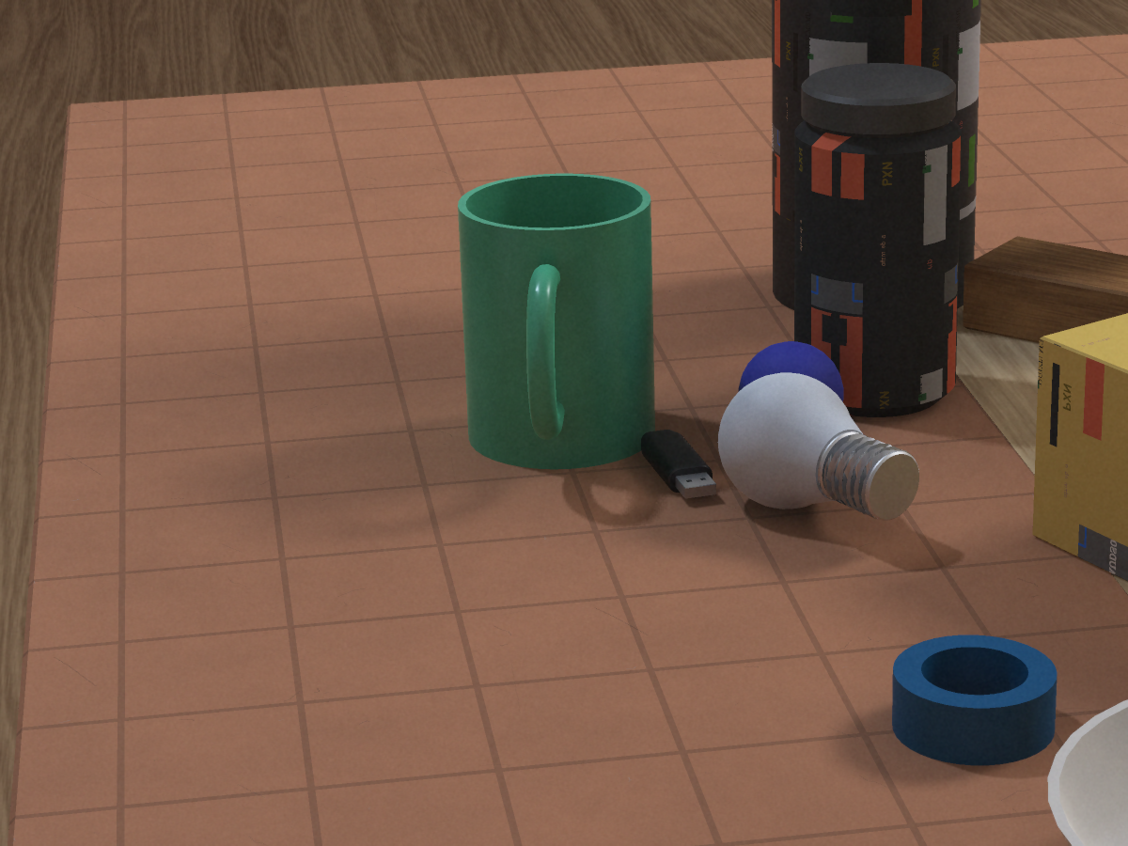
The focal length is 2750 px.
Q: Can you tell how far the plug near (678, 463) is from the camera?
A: about 1010 mm
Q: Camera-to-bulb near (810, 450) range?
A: about 959 mm
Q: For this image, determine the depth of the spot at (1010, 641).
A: about 846 mm
